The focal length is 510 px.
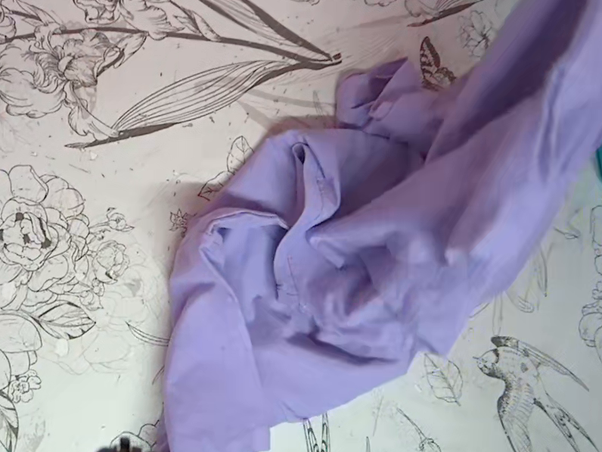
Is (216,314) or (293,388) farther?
(293,388)

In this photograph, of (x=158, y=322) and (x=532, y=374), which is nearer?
(x=158, y=322)

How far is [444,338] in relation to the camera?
0.44 metres

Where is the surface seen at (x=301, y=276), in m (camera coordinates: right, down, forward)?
(-0.004, 0.037, 0.434)

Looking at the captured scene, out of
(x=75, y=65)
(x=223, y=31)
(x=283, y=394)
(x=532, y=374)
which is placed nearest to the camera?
(x=75, y=65)

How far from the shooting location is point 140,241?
1.295ft

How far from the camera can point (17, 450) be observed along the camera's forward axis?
0.33m

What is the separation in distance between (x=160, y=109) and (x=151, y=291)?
5.64 inches

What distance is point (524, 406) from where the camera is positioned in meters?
0.56

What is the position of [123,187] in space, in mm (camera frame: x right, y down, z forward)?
(-142, -29, 392)

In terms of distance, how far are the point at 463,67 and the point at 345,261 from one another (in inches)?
9.90

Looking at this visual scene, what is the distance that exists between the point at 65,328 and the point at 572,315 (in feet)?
1.56

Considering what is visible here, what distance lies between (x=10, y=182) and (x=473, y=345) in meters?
0.43

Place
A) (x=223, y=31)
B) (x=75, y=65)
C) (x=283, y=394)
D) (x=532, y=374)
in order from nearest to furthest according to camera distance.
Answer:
(x=75, y=65) → (x=283, y=394) → (x=223, y=31) → (x=532, y=374)

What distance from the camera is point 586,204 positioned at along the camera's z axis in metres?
0.62

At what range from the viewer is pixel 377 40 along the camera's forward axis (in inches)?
20.93

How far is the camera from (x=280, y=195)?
43.8cm

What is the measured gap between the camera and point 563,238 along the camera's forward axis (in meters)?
0.60

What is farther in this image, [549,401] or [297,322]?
[549,401]

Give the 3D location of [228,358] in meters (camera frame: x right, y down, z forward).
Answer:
(-0.057, 0.093, 0.393)

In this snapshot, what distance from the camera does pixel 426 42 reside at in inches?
22.06

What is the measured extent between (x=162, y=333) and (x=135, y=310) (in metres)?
0.03

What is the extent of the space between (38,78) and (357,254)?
0.29m
